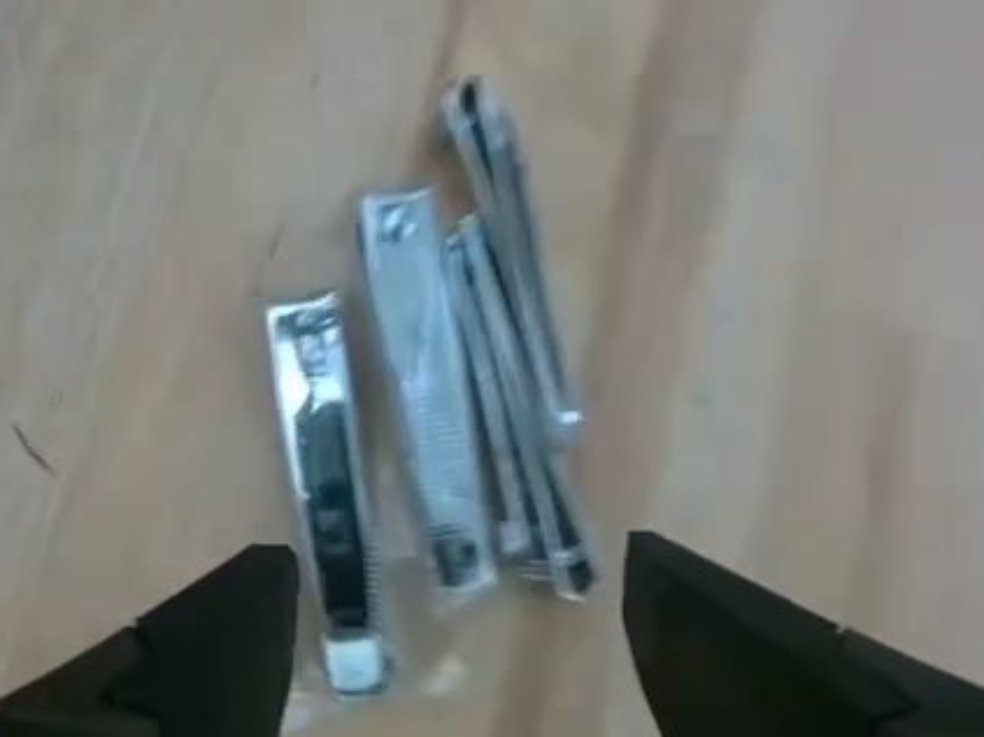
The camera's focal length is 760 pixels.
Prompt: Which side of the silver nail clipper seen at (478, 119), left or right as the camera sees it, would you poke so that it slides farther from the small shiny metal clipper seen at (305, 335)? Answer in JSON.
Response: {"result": "left"}

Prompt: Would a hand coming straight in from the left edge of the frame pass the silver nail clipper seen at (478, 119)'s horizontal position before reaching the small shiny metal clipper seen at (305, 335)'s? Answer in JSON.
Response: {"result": "no"}

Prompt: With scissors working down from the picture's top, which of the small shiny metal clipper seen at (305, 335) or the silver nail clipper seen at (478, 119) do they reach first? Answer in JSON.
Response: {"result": "the silver nail clipper"}

